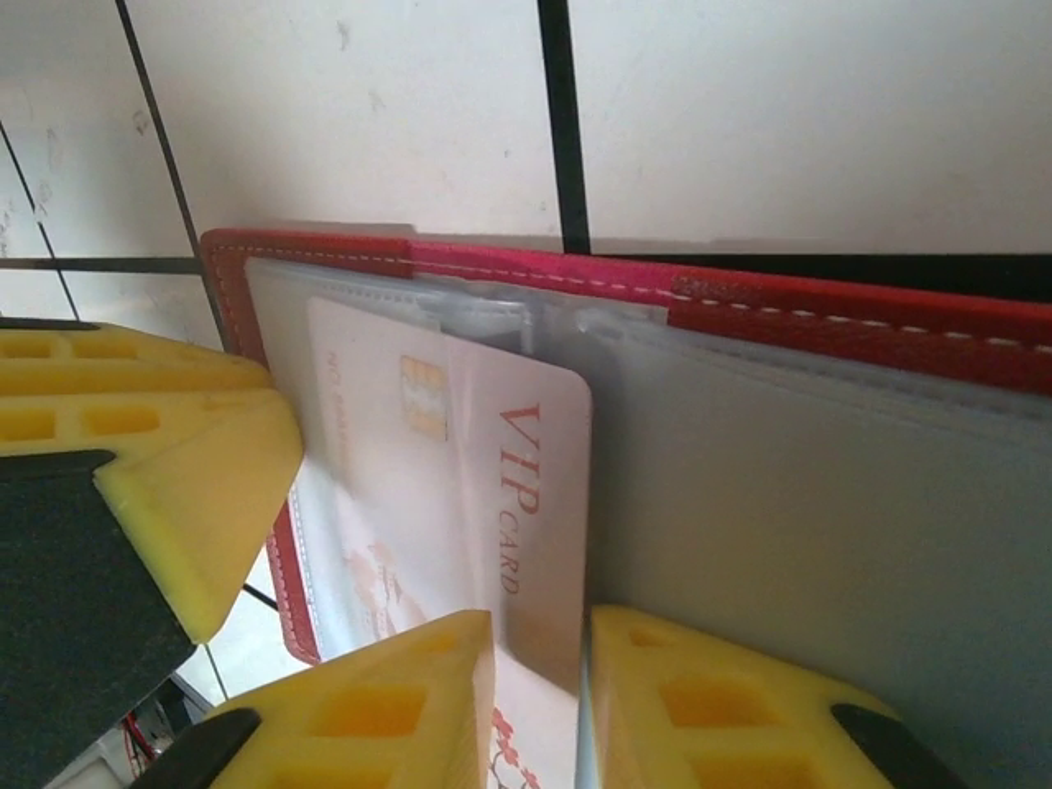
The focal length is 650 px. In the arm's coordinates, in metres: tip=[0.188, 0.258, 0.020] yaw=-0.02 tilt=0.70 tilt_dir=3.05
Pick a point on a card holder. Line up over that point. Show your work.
Card holder: at (822, 313)
Going straight down, the gripper lands at: (546, 635)
Error right in the image ≈ 0.029 m
Error up in the image ≈ 0.052 m
Image right, in the arm's axes = (cos(yaw), sin(yaw)) = (cos(-0.02), sin(-0.02)) = (1.000, -0.020)
Image up, in the arm's axes = (-sin(yaw), cos(yaw)) = (0.020, 1.000)
Move = error right × image right + error up × image up = 0.029 × (1.000, -0.020) + 0.052 × (0.020, 1.000) = (0.030, 0.051) m
New position = tip + move = (0.188, 0.258) + (0.030, 0.051) = (0.218, 0.309) m
Distance to move = √(0.030² + 0.051²) = 0.059 m
Lined up already (within 0.02 m)? 0.059 ≥ 0.02, so no
